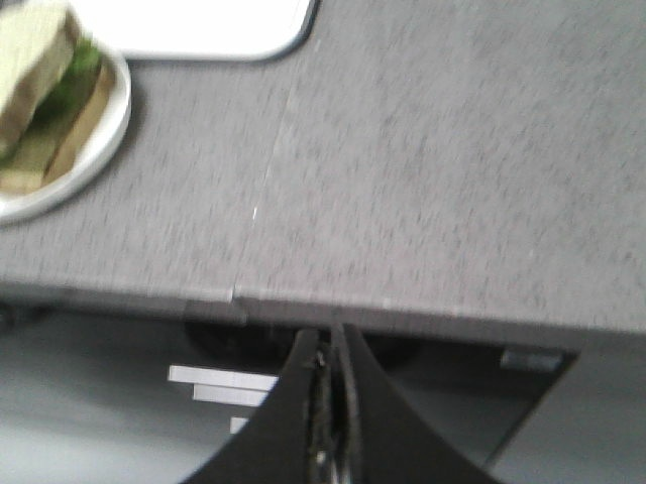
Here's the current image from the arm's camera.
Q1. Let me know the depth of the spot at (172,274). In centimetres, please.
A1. The camera is 32.5 centimetres from the spot at (172,274).

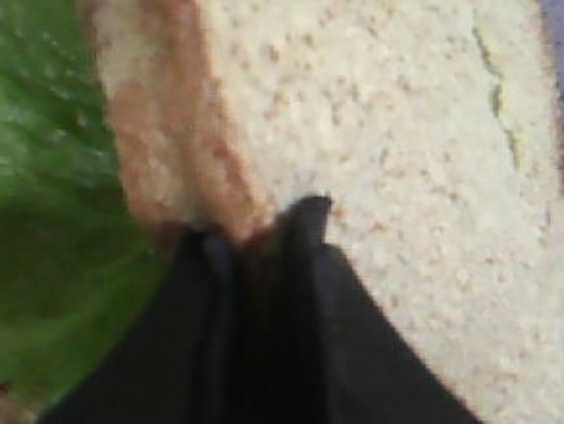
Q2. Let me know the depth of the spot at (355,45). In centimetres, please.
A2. The camera is 14.4 centimetres from the spot at (355,45).

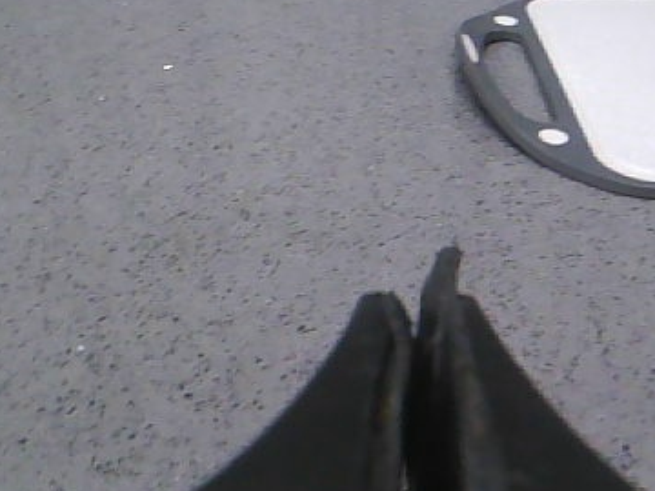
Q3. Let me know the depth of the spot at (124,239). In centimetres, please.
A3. The camera is 40.7 centimetres from the spot at (124,239).

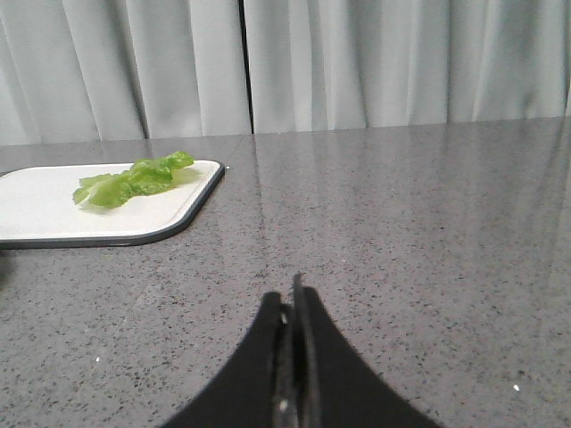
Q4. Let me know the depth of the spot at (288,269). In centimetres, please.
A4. The camera is 33.8 centimetres from the spot at (288,269).

